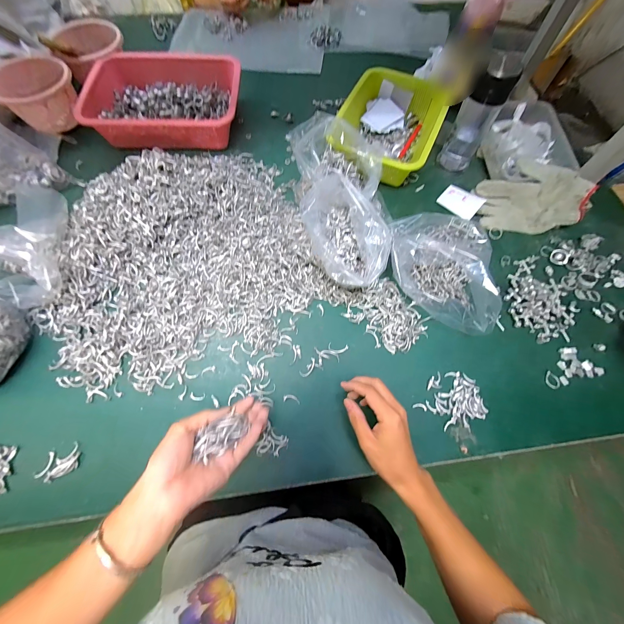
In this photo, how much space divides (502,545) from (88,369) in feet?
4.10

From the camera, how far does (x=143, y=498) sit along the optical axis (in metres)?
0.26

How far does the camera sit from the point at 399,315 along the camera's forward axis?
1.512 feet

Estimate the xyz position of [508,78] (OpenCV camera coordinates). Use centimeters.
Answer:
(31.0, -36.8, 45.8)

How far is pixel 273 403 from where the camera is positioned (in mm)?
418

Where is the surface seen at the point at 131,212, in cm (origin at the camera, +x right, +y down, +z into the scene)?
(-30.0, -16.6, 48.4)

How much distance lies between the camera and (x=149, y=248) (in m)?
0.50

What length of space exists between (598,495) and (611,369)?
96.7 cm

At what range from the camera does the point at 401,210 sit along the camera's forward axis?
57.2 cm

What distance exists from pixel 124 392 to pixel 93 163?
1.639 ft

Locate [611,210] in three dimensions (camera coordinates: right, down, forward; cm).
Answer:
(60.5, -20.4, 58.7)

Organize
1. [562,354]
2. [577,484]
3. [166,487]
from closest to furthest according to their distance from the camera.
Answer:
1. [166,487]
2. [562,354]
3. [577,484]

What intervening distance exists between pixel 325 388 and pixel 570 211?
54.8cm

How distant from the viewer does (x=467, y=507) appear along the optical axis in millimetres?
1034

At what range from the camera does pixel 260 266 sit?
0.48 meters

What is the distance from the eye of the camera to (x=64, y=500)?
365mm

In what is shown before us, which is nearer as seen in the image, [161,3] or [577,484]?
[577,484]

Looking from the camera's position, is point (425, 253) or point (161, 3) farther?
point (161, 3)

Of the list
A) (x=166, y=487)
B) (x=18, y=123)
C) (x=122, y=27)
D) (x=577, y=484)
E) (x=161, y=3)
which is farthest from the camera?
(x=161, y=3)

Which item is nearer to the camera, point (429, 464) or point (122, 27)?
point (429, 464)

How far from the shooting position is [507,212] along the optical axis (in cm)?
56.0

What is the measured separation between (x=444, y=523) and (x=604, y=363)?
0.36 meters
